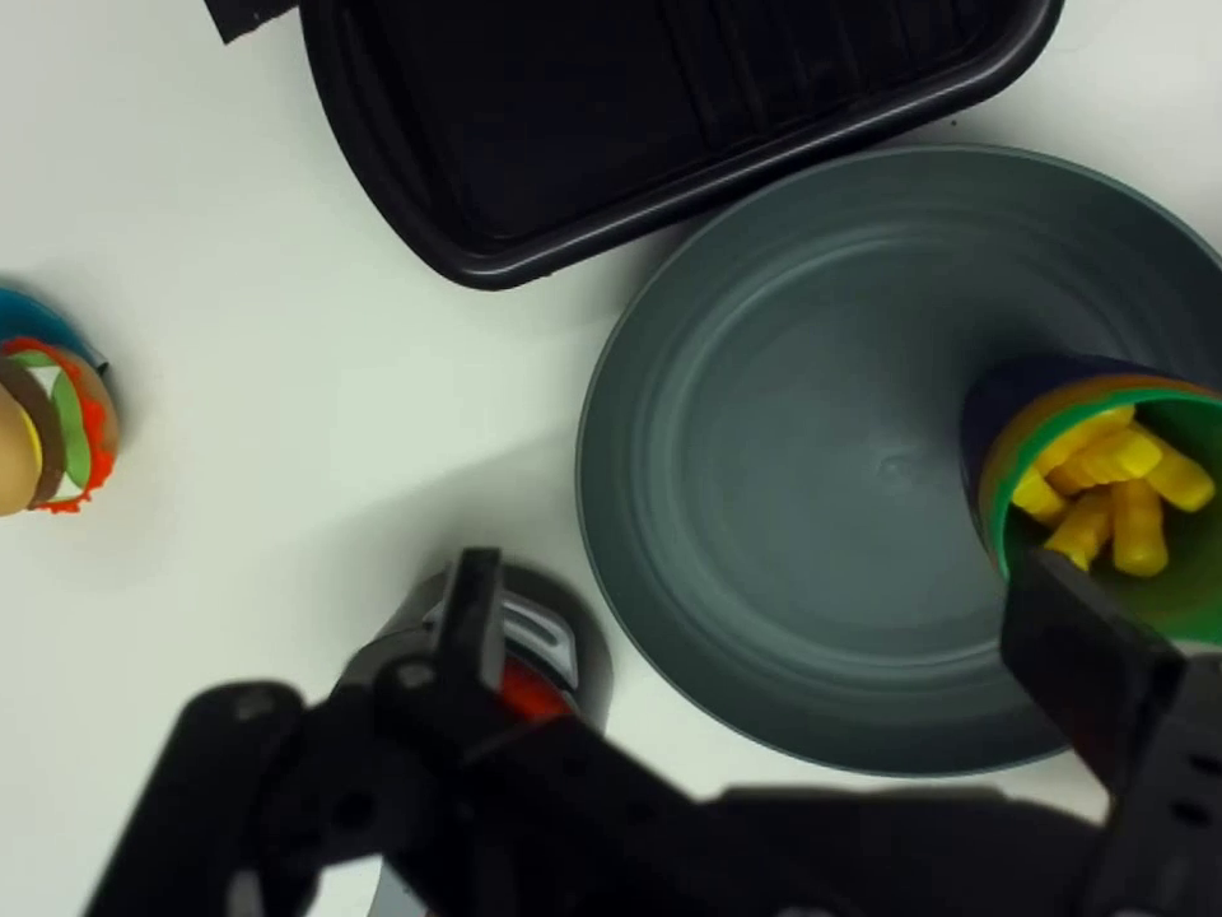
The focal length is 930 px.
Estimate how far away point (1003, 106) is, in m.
0.330
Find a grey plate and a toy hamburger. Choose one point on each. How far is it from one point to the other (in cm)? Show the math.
Grey plate: at (807, 511), depth: about 39.0 cm
Toy hamburger: at (12, 433), depth: about 37.9 cm
Gap across the image: about 32.7 cm
Depth gap = 39.0 - 37.9 = 1.1 cm
Distance = sqrt(gap across the image^2 + depth gap^2) = sqrt(32.7^2 + 1.1^2) = 32.7 cm
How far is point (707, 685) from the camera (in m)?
0.398
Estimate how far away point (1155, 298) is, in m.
0.324
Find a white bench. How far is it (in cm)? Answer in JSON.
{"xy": [233, 280], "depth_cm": 40.9}
